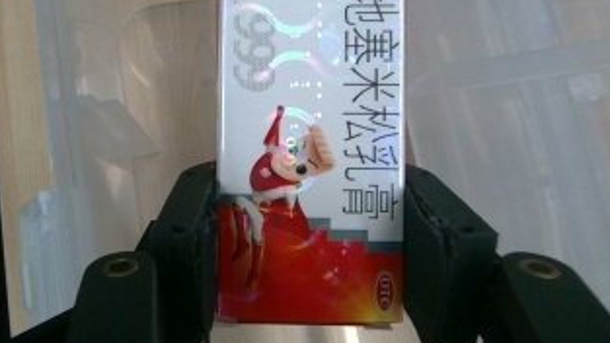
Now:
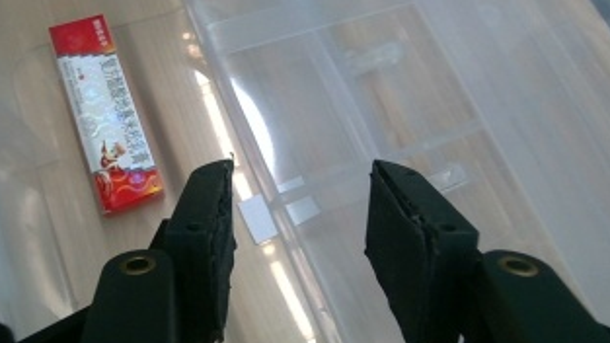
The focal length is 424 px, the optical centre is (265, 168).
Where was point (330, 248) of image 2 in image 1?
hidden
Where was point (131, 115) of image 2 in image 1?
hidden
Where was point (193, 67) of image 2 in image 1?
hidden
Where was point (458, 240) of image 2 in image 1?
on the gripper
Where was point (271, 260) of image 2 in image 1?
hidden
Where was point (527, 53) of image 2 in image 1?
out of view
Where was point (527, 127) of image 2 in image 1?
out of view
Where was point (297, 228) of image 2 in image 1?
hidden
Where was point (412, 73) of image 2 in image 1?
[603, 109]
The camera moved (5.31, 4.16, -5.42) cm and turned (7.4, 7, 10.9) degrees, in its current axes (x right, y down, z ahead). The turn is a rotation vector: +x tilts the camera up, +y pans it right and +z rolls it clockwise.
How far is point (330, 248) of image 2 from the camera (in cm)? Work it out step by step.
In image 1: hidden, so can't triangulate
Estimated depth ≈ 30.0 cm
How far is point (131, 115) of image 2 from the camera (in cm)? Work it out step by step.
In image 1: hidden, so can't triangulate
Estimated depth ≈ 27.8 cm
